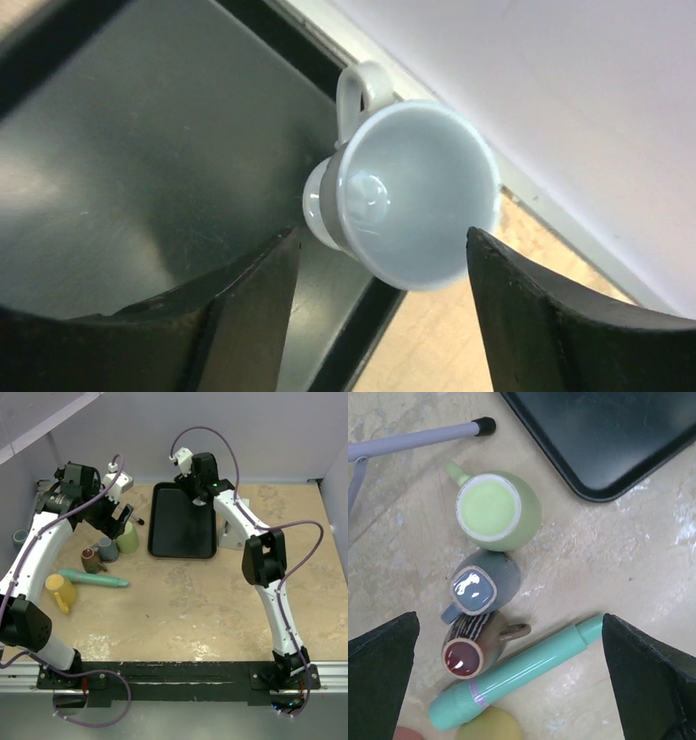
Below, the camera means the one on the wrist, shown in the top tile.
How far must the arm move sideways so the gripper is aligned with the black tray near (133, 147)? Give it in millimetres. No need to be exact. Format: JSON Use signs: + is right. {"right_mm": -134}
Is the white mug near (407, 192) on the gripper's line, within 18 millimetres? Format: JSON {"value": false}
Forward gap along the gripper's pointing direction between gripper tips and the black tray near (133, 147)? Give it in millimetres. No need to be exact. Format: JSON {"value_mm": 75}
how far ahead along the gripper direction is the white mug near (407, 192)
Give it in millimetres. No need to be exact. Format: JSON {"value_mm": 69}
